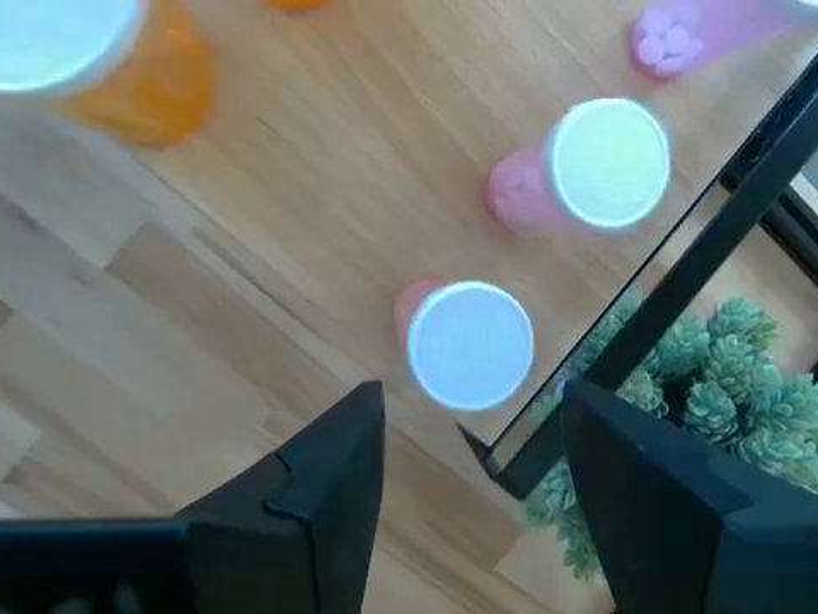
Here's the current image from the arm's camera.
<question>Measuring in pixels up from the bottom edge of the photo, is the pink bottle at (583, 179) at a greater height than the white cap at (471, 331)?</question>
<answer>yes</answer>
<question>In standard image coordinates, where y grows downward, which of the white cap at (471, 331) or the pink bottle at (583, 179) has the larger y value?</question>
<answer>the white cap</answer>
